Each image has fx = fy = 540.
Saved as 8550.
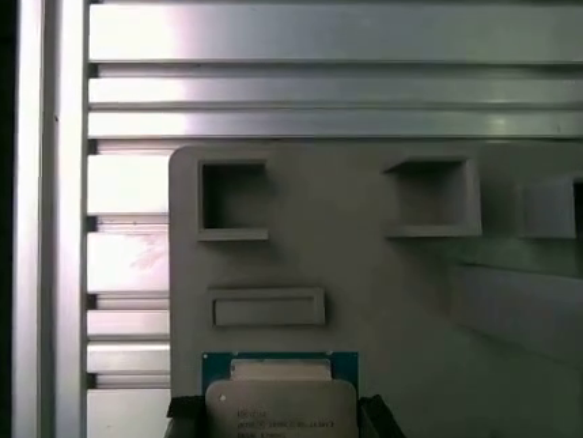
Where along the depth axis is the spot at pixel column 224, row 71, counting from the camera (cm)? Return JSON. {"value_cm": 28.0}
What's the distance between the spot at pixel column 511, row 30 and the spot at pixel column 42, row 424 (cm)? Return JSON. {"value_cm": 32.0}
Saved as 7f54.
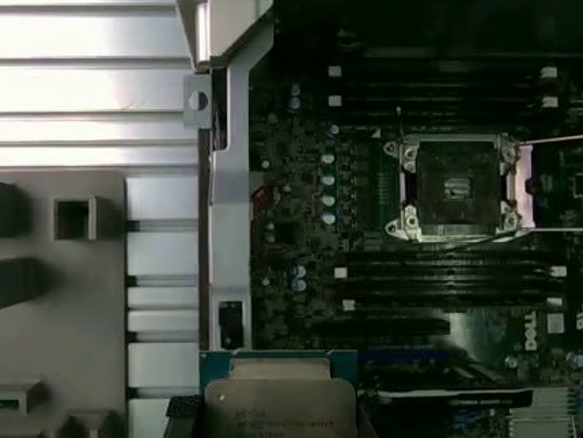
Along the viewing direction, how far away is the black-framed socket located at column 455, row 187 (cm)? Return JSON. {"value_cm": 38.4}
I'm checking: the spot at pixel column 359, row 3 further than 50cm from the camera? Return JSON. {"value": false}
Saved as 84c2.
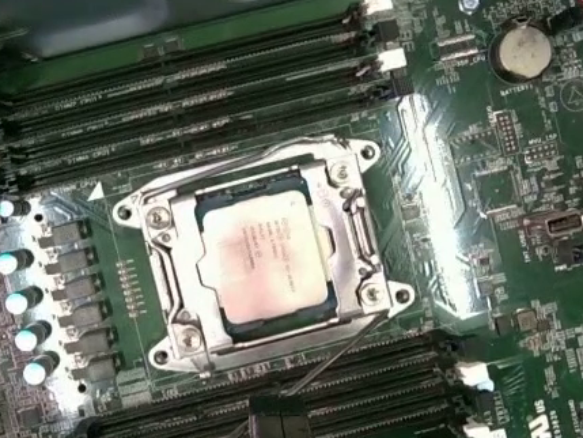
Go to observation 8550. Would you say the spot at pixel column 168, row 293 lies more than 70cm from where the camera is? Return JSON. {"value": false}
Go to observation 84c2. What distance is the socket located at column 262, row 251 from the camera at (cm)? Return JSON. {"value_cm": 19.6}
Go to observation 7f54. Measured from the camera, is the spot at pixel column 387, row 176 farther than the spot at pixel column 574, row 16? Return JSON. {"value": true}
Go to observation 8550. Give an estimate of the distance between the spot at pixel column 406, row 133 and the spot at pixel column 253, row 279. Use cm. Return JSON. {"value_cm": 11.0}
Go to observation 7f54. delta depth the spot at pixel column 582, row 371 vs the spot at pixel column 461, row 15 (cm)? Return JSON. {"value_cm": 9.0}
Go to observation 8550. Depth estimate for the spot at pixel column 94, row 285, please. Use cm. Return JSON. {"value_cm": 26.9}
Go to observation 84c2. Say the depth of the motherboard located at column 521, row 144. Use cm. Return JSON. {"value_cm": 21.4}
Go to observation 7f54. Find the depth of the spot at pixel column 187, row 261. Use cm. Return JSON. {"value_cm": 38.6}
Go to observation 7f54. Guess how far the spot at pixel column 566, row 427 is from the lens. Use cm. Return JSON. {"value_cm": 38.9}
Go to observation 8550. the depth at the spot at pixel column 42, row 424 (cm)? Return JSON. {"value_cm": 26.4}
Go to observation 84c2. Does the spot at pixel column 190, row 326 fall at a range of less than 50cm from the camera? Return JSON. {"value": true}
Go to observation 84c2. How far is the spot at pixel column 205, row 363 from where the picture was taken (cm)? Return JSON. {"value_cm": 20.1}
